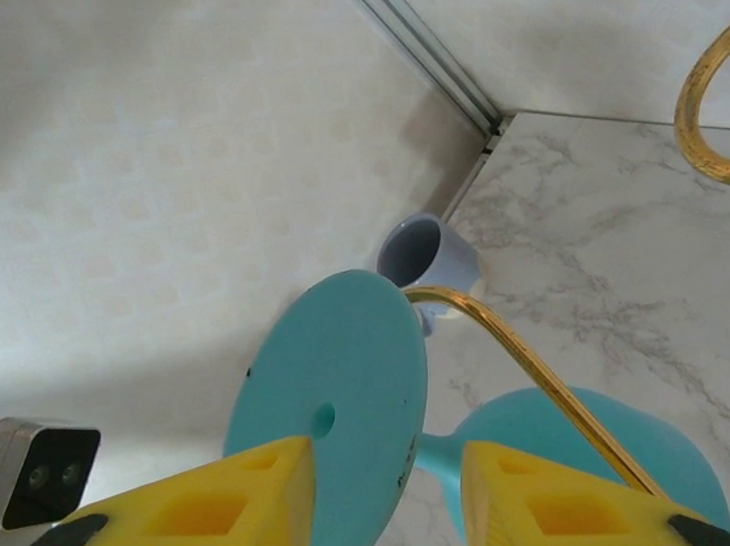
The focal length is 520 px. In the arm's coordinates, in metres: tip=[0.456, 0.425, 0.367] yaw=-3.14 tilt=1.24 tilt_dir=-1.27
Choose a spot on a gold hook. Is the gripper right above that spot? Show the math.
Gold hook: at (716, 167)
Going straight down, the gripper lands at: (399, 469)
Gap right in the picture ≈ 0.068 m
Gap up in the picture ≈ 0.037 m
Picture right, in the arm's axes = (cos(yaw), sin(yaw)) = (cos(-3.14), sin(-3.14)) = (-1.000, -0.002)
Picture up, in the arm's axes = (-sin(yaw), cos(yaw)) = (0.002, -1.000)
Move = gap right × picture right + gap up × picture up = 0.068 × (-1.000, -0.002) + 0.037 × (0.002, -1.000) = (-0.068, -0.037) m
Goal = tip + move = (0.456, 0.425) + (-0.068, -0.037) = (0.388, 0.388) m
Length of the move = √((-0.068)² + (-0.037)²) = 0.077 m
Lined up (within 0.02 m)? 0.077 ≥ 0.02, so no
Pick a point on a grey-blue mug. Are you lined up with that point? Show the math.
Grey-blue mug: at (451, 265)
Going straight down, the gripper lands at: (399, 469)
Gap right in the picture ≈ -0.144 m (measured in the arm's xy plane; from this camera angle, the point appears right of the landing spot)
Gap up in the picture ≈ 0.295 m
Picture right, in the arm's axes = (cos(yaw), sin(yaw)) = (cos(-3.14), sin(-3.14)) = (-1.000, -0.002)
Picture up, in the arm's axes = (-sin(yaw), cos(yaw)) = (0.002, -1.000)
Move = gap right × picture right + gap up × picture up = -0.144 × (-1.000, -0.002) + 0.295 × (0.002, -1.000) = (0.145, -0.295) m
Goal = tip + move = (0.456, 0.425) + (0.145, -0.295) = (0.601, 0.130) m
Length of the move = √(0.145² + (-0.295)²) = 0.329 m
Lined up (within 0.02 m)? 0.329 ≥ 0.02, so no
